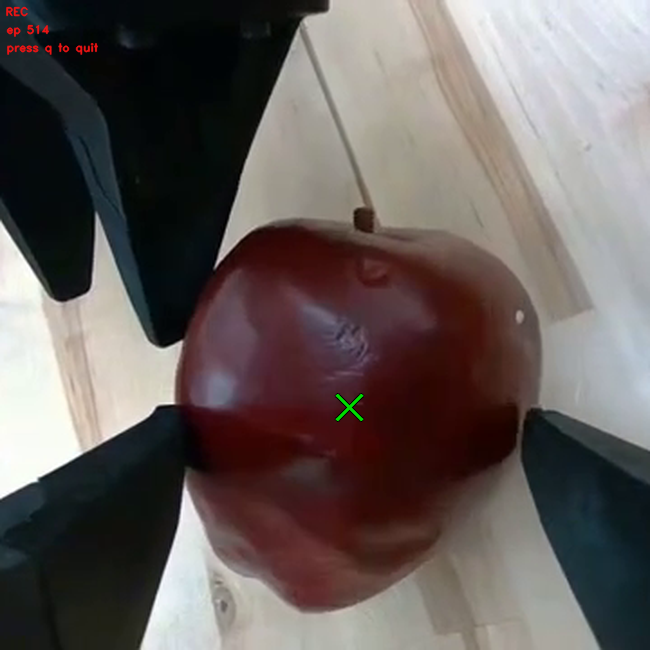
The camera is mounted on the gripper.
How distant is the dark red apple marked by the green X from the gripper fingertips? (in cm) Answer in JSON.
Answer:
{"estimate_cm": 1.9}
